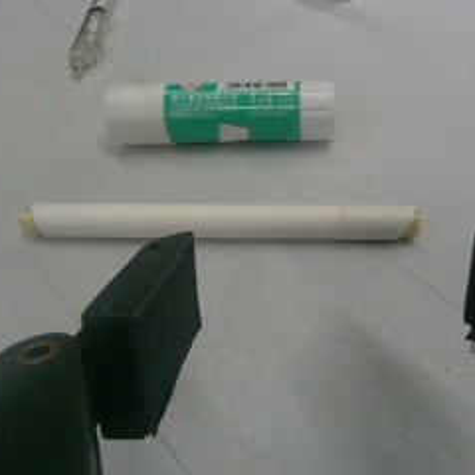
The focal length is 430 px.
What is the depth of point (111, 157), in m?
0.195
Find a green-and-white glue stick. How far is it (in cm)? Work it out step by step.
Pixel: (220, 111)
Endpoints: (105, 115), (333, 110)
Size in the image = sqrt((333 - 105)^2 + (115 - 110)^2) = 228 px
Actual size: about 9.7 cm
Depth = focal length * actual size / size in the image = 430 * 9.7 / 228 = 18.3 cm
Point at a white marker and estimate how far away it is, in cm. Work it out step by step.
Pixel: (220, 220)
Endpoints: (22, 222), (420, 222)
Size in the image = 420 - 22 = 398 px
Actual size: about 14.8 cm
Depth = focal length * actual size / size in the image = 430 * 14.8 / 398 = 16.0 cm
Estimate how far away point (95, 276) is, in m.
0.156
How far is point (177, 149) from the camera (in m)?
0.196
